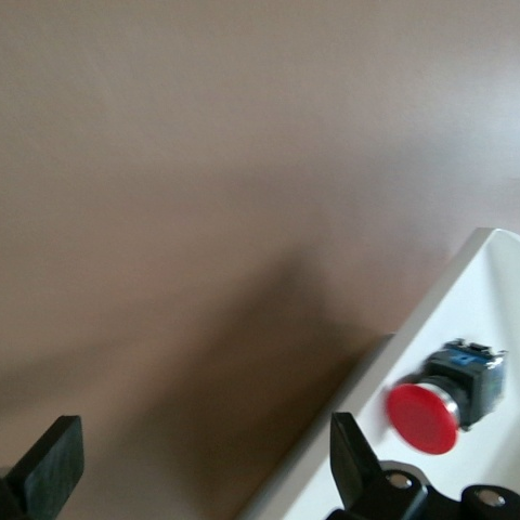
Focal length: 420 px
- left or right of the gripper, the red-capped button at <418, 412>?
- right
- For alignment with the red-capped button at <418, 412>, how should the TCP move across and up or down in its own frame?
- 11.1 centimeters to the right, 2.5 centimeters down
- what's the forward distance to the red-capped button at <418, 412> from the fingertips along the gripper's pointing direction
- 6.4 centimeters
